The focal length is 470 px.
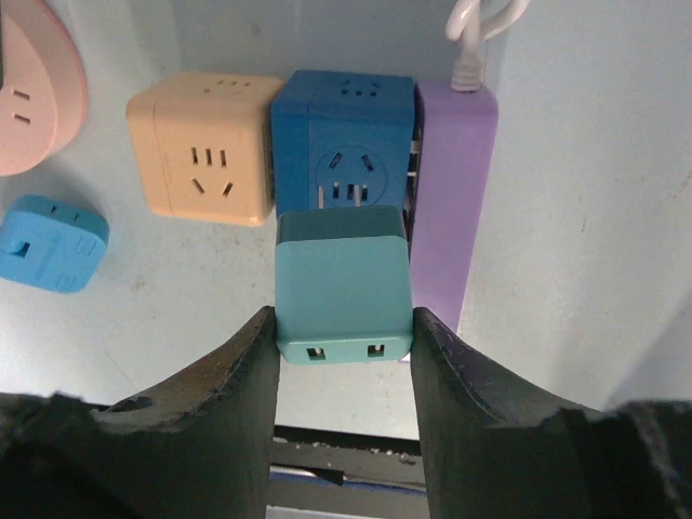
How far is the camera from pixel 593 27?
0.213m

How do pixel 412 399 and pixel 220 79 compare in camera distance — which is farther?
pixel 412 399

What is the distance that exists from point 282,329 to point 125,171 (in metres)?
0.195

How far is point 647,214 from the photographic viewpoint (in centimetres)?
26.7

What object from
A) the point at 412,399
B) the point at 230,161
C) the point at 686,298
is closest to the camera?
the point at 230,161

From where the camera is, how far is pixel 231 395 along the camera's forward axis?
0.085 m

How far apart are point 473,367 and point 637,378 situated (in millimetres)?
327

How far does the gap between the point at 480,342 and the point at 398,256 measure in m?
0.221

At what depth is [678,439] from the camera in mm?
32

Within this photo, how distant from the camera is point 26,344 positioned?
14.79 inches

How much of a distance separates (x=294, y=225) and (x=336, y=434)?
0.319 meters

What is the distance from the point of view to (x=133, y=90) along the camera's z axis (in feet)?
0.812

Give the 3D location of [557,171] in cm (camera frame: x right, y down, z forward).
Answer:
(11.7, -4.9, 25.6)

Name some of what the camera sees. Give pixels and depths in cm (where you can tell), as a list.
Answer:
- teal plug adapter (343, 284): 13.8 cm
- dark blue socket cube (344, 141): 19.3 cm
- white cable (476, 28)

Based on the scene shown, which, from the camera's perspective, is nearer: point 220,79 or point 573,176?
point 220,79

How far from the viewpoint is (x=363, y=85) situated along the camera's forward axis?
0.210m

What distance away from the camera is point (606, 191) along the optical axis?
261 millimetres

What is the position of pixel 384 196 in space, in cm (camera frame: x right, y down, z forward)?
(1.7, -2.8, 20.6)
